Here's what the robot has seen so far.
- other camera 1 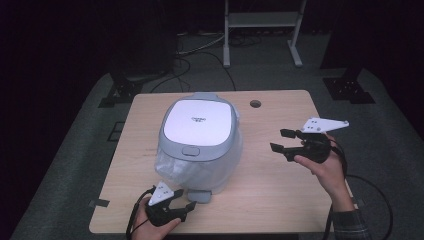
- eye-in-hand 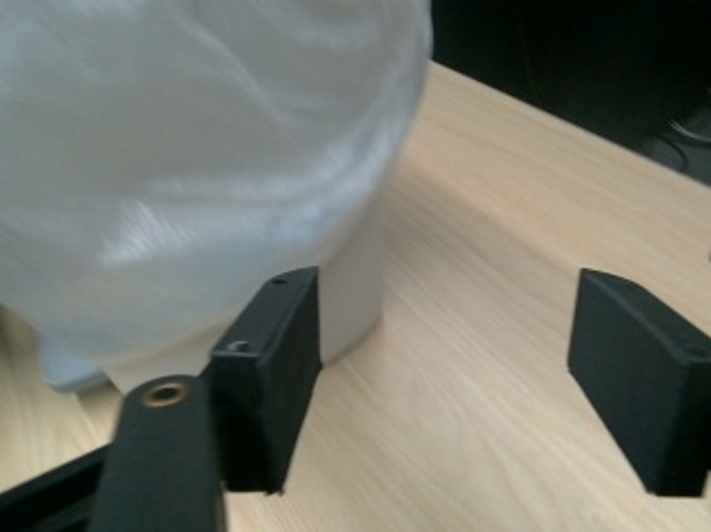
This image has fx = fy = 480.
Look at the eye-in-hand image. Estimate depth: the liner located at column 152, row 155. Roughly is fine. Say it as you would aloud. Sixteen centimetres.
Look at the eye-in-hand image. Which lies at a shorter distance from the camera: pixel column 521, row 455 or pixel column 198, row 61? Pixel column 198, row 61.
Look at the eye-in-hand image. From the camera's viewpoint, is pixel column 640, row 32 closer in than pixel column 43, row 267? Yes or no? No.
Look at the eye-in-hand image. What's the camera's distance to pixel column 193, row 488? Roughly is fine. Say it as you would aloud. Five centimetres.
